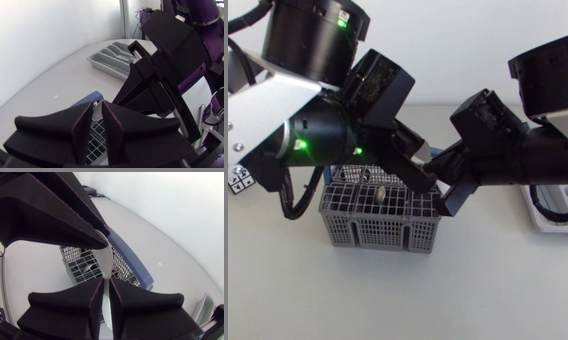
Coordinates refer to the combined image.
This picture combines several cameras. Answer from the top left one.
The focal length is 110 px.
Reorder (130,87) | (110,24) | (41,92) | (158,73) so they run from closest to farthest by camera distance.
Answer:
(158,73) → (130,87) → (41,92) → (110,24)

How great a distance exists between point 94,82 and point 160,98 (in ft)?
1.444

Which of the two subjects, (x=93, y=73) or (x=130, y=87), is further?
(x=93, y=73)

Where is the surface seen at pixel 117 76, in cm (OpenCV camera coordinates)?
(2.9, -3.5, 51.8)

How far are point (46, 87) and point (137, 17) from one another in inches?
55.81

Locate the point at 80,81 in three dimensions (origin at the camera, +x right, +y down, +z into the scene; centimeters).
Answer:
(-16.4, -1.0, 52.6)

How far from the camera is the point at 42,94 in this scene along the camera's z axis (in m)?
0.471

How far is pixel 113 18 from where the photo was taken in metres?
1.001

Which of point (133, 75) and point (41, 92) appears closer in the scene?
point (133, 75)

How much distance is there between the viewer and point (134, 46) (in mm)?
159

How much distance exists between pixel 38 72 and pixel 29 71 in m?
0.068

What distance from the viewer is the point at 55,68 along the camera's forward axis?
631 millimetres

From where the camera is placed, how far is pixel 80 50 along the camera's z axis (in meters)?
0.790

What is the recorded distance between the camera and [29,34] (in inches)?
16.87

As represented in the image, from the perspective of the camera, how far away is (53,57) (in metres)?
0.641

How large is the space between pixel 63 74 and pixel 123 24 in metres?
0.663

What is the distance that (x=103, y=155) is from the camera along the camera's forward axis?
0.627 feet
